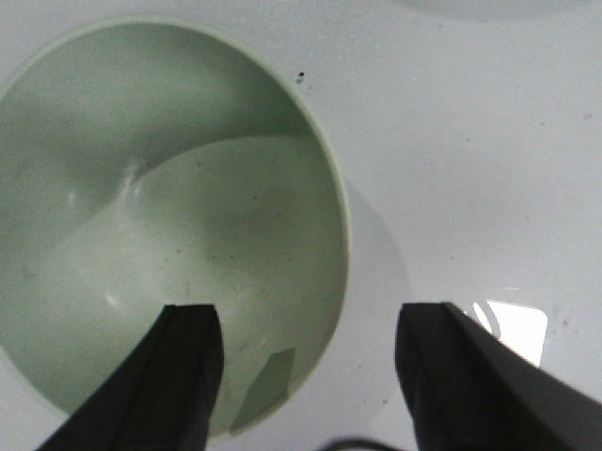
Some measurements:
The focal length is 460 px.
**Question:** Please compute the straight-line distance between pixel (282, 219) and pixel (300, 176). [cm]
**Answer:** 2.0 centimeters

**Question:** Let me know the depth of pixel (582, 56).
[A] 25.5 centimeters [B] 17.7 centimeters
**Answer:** [B]

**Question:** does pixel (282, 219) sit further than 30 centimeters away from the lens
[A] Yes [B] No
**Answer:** [B]

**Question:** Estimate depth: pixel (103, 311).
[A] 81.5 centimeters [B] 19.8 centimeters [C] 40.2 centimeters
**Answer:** [B]

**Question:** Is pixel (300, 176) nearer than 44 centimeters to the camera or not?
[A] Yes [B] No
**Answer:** [A]

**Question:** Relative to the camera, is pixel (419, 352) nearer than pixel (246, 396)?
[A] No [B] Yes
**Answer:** [B]

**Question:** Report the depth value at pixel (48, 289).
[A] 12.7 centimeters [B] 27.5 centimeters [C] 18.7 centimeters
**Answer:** [C]

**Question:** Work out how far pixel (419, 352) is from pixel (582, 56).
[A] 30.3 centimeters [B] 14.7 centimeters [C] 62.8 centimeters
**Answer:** [B]

